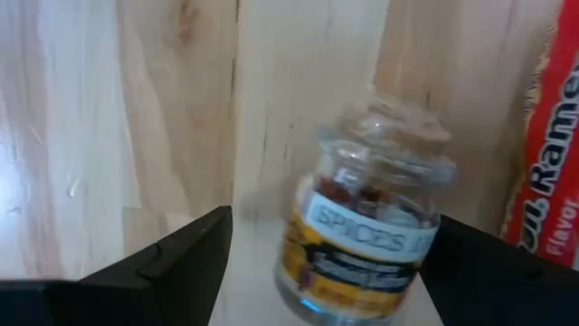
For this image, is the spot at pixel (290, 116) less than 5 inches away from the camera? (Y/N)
Y.

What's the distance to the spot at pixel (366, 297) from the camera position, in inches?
2.9 inches.

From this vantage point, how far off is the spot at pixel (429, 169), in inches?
3.0 inches.

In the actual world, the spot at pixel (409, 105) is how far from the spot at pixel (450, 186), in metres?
0.034 metres.

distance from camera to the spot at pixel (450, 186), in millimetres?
104 millimetres.

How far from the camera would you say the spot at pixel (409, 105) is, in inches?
3.8 inches.

